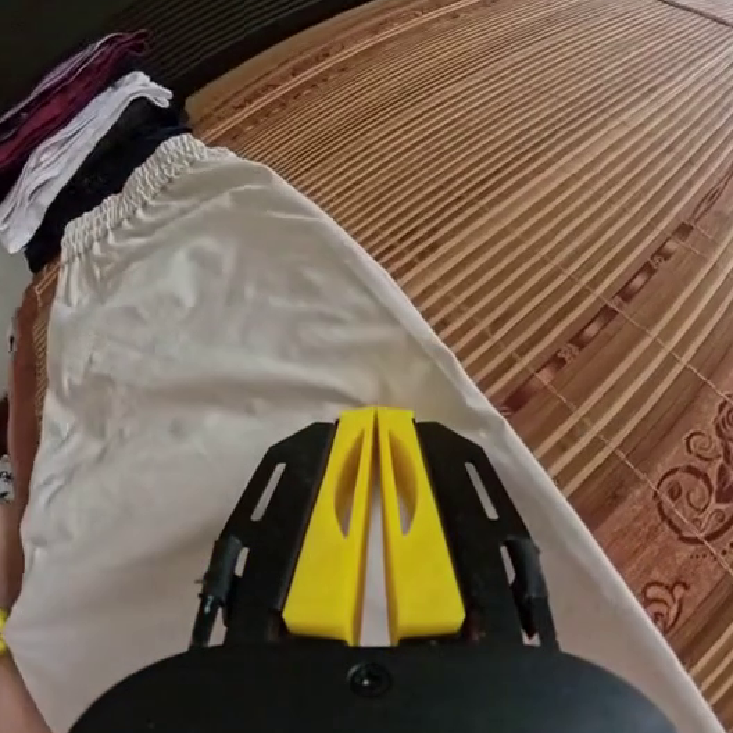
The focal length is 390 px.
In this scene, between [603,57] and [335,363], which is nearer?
[335,363]

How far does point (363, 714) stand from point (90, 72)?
59.0cm

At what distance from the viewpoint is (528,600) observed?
0.060m

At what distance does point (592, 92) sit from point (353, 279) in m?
0.263

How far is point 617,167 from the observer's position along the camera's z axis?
19.7cm

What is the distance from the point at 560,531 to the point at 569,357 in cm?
7.6

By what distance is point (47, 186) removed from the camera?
33.8 cm

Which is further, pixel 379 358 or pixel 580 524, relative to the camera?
pixel 379 358

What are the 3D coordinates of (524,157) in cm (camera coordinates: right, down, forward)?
(10.2, -13.6, 22.2)

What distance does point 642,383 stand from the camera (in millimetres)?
144

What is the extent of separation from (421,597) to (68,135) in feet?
1.781

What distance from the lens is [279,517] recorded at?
0.254 feet

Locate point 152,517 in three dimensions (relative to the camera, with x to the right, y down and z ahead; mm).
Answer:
(-105, 73, 168)

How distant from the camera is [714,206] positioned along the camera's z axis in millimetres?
165

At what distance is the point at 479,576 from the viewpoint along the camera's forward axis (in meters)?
0.064

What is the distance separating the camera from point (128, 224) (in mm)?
286

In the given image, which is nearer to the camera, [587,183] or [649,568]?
[649,568]

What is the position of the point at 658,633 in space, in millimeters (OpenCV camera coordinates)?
(101, 93, 94)

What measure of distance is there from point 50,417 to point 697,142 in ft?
1.625

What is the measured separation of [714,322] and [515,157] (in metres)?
0.157

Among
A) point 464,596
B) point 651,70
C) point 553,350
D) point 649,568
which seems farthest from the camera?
point 651,70

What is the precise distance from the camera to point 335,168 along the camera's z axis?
271mm

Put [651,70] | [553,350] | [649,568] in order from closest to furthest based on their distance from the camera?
[649,568], [553,350], [651,70]
